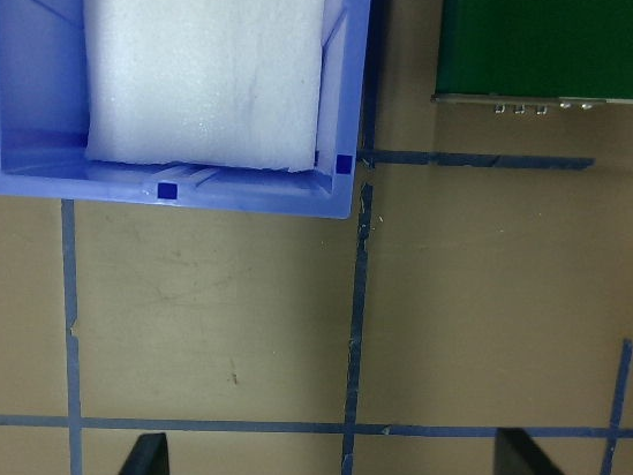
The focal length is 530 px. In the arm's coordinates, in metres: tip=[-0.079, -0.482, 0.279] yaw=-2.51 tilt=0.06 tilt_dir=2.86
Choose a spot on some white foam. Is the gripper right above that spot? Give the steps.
White foam: pixel (204, 60)
Going straight down, the gripper lands at: (291, 268)
Error right in the picture ≈ -0.060 m
Error up in the picture ≈ 0.159 m
Picture right, in the arm's axes = (cos(yaw), sin(yaw)) = (cos(-2.51), sin(-2.51)) = (-0.807, -0.590)
Picture up, in the arm's axes = (-sin(yaw), cos(yaw)) = (0.590, -0.807)
Move = error right × picture right + error up × picture up = -0.060 × (-0.807, -0.590) + 0.159 × (0.590, -0.807) = (0.142, -0.093) m
Goal = tip + move = (-0.079, -0.482) + (0.142, -0.093) = (0.063, -0.575) m
Distance to move = √(0.142² + (-0.093)²) = 0.170 m
Lined up (within 0.02 m)? 0.170 ≥ 0.02, so no
